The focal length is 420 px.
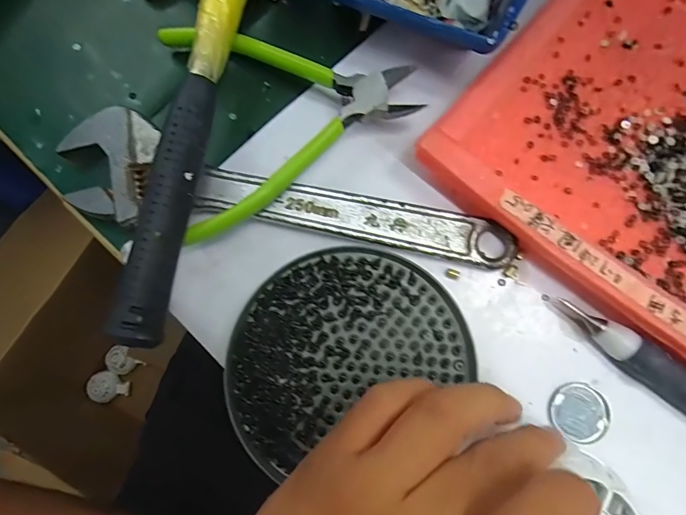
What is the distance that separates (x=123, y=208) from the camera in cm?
21.9

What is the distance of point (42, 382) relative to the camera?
0.809 metres

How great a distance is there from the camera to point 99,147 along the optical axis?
22.3 centimetres

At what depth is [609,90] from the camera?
0.748ft

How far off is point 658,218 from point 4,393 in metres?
0.979

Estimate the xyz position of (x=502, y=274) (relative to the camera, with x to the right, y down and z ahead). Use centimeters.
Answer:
(8.4, 0.9, 21.9)

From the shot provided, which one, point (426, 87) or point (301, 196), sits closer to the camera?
point (301, 196)

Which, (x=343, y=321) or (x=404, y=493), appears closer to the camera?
(x=404, y=493)

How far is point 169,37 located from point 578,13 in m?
0.234

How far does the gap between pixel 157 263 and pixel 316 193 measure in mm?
85

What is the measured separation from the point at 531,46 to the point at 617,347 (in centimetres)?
16.2

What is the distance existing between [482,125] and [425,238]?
0.065 meters

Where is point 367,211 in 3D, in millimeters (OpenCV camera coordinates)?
(13, -24, 219)

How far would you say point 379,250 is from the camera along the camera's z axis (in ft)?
0.702

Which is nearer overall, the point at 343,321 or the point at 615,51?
the point at 343,321

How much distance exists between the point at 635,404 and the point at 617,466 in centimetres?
3.1

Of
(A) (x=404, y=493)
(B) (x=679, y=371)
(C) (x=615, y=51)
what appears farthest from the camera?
(C) (x=615, y=51)

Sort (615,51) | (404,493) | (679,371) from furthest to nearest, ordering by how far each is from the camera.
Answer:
(615,51) → (679,371) → (404,493)

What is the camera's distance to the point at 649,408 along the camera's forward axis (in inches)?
8.09

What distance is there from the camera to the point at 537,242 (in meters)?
0.196

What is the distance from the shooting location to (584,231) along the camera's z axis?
0.207 m

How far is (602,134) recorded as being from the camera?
0.222 m

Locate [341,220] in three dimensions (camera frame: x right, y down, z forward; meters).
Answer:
(-0.001, -0.019, 0.219)
